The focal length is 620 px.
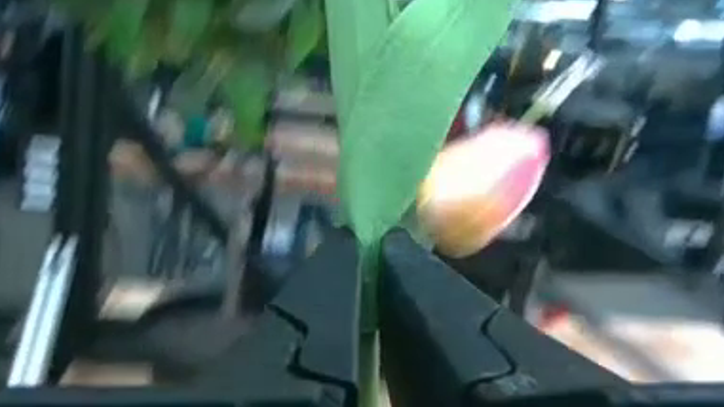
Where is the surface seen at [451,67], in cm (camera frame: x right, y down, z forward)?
(1.6, -2.5, 11.1)

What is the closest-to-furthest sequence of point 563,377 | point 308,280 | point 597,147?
point 563,377, point 308,280, point 597,147

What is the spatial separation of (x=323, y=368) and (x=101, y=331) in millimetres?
515

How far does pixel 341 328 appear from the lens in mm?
72

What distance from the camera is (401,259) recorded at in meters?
0.09

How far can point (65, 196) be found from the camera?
47.7cm

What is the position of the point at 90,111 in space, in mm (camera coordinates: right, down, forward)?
(-211, -71, 463)

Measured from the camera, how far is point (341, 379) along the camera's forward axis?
0.06 metres

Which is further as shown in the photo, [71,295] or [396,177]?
[71,295]

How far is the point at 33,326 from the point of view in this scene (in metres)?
0.45

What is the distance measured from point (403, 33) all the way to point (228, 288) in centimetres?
33.6

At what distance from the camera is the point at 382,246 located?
9.8 cm

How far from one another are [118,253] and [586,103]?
0.38 meters

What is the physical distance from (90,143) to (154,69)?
0.19 m

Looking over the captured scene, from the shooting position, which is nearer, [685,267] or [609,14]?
[685,267]

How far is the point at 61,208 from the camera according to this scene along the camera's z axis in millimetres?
480

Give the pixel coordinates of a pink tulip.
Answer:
(481, 189)

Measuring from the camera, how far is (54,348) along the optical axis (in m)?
0.46
